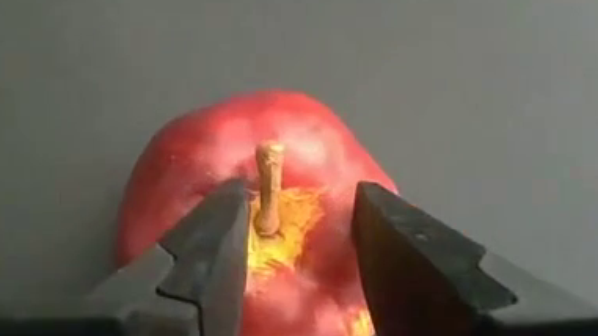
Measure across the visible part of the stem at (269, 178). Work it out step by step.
Physical span ≈ 1.9 cm
Endpoints: (269, 142), (269, 236)
Span in pixels = 236 − 142 = 94 px
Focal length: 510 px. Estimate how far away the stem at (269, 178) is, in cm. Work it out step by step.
Distance = focal length × physical span ÷ span in pixels = 510 × 1.9 ÷ 94 = 10.3 cm
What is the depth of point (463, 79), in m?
0.23
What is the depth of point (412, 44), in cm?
22.6
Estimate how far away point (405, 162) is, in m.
0.21
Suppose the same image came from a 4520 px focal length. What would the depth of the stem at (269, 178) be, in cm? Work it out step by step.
Distance = focal length × physical span ÷ span in pixels = 4520 × 1.9 ÷ 94 = 91.4 cm
